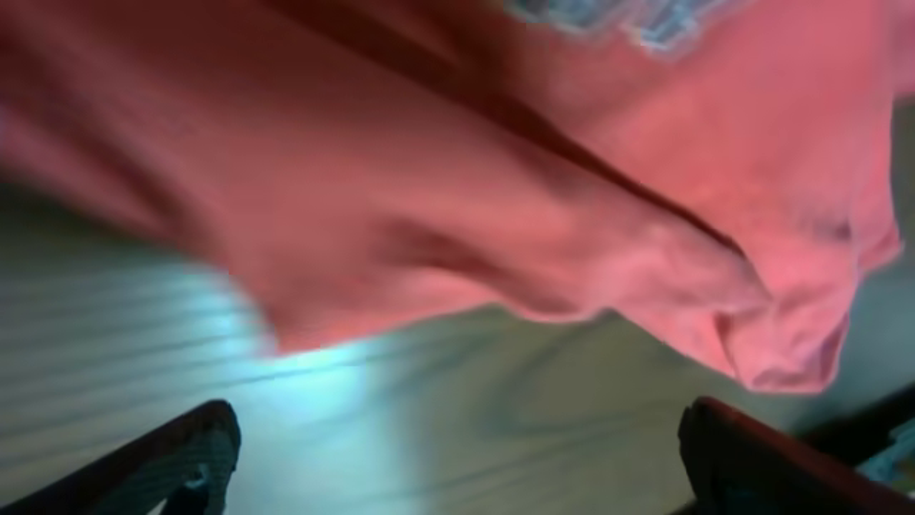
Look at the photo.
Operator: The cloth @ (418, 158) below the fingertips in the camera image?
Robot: no
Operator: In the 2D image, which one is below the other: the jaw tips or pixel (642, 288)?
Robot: the jaw tips
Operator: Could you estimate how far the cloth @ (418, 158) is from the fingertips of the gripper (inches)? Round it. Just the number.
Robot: 3
